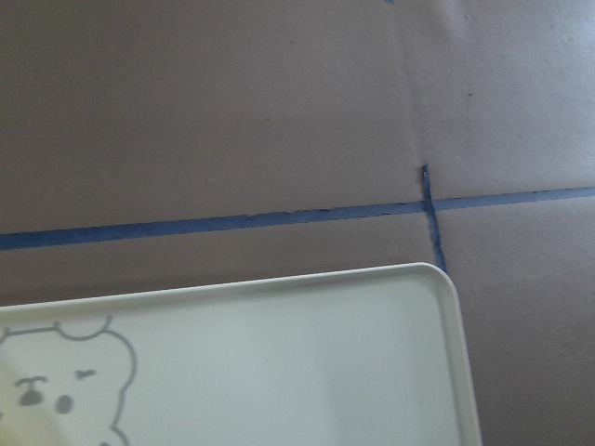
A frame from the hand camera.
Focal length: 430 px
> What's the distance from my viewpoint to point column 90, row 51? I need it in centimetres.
30.5
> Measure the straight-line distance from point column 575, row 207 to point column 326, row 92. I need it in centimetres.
30.2
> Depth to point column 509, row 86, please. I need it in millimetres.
462
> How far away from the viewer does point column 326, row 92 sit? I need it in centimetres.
37.2
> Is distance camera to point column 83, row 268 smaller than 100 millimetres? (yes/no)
No
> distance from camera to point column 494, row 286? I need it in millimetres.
395
